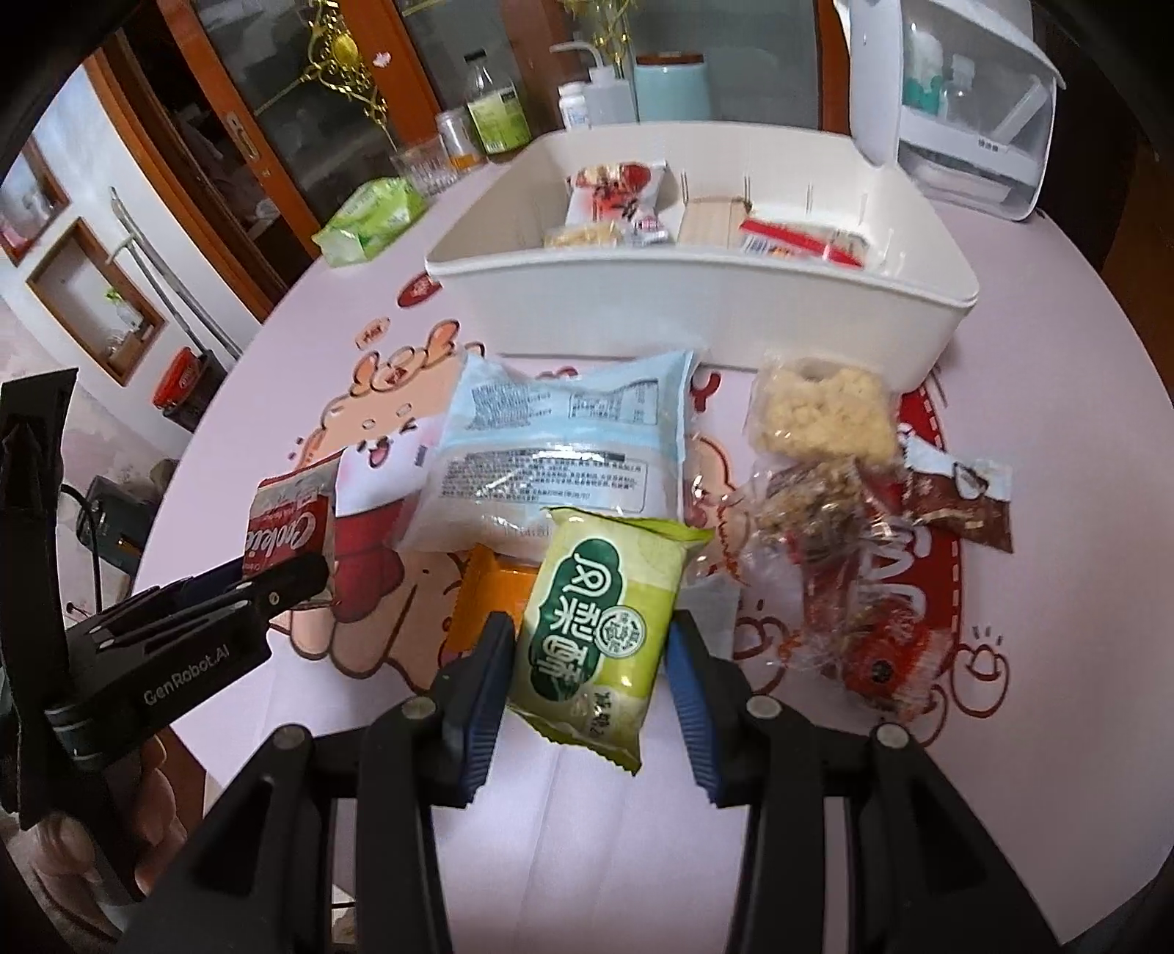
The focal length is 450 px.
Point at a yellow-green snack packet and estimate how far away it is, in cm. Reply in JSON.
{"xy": [596, 614], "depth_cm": 11.4}
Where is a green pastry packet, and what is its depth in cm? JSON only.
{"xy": [381, 210], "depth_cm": 44.1}
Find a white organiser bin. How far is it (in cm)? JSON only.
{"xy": [890, 316], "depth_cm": 16.6}
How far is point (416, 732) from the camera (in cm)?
7.0
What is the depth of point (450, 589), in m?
0.224
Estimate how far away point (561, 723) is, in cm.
10.7
